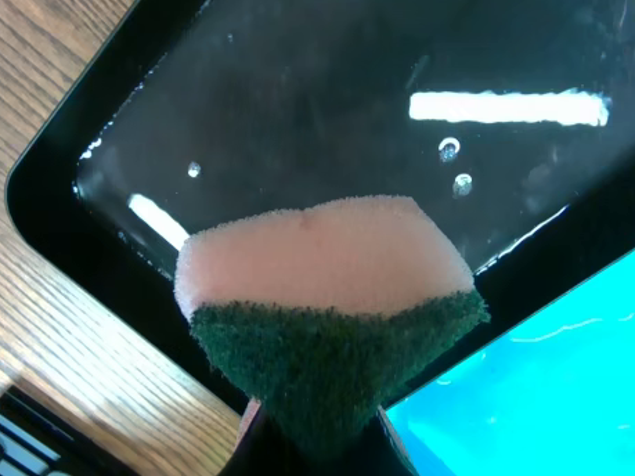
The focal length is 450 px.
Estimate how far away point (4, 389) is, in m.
0.278
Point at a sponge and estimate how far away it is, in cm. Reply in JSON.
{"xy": [328, 298], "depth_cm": 6.9}
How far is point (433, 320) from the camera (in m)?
0.070
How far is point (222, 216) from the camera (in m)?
0.217
